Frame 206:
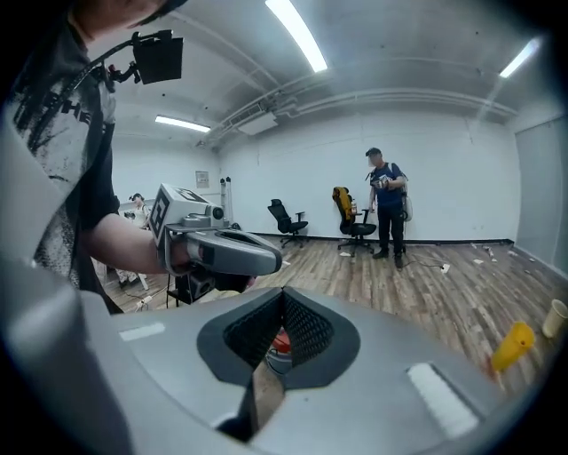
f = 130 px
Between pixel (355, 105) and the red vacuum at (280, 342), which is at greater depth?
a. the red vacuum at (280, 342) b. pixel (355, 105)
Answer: b. pixel (355, 105)
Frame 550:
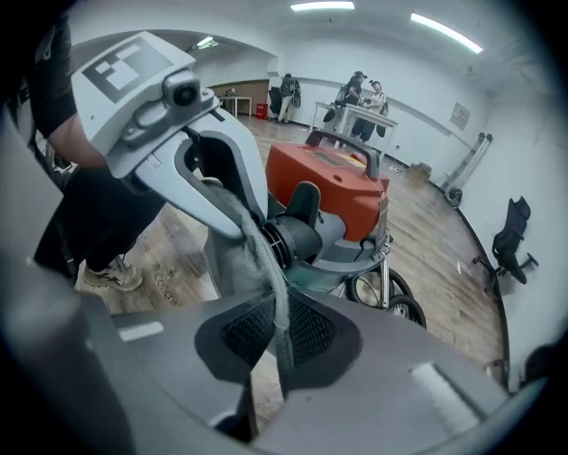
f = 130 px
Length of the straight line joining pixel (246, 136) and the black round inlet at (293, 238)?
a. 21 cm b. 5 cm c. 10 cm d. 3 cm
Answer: c. 10 cm
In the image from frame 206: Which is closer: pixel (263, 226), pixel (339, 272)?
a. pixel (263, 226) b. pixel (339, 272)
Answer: b. pixel (339, 272)
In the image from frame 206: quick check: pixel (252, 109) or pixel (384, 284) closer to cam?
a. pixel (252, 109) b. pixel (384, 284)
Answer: b. pixel (384, 284)
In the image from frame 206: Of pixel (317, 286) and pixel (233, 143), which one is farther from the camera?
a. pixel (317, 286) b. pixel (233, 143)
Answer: b. pixel (233, 143)
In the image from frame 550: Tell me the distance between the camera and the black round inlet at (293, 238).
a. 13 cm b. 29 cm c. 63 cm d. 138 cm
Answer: a. 13 cm
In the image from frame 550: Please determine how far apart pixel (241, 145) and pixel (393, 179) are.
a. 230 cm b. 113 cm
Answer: a. 230 cm
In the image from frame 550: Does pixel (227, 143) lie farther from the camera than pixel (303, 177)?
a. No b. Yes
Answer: a. No
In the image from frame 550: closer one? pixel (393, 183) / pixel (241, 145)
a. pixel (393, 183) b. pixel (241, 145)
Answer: b. pixel (241, 145)
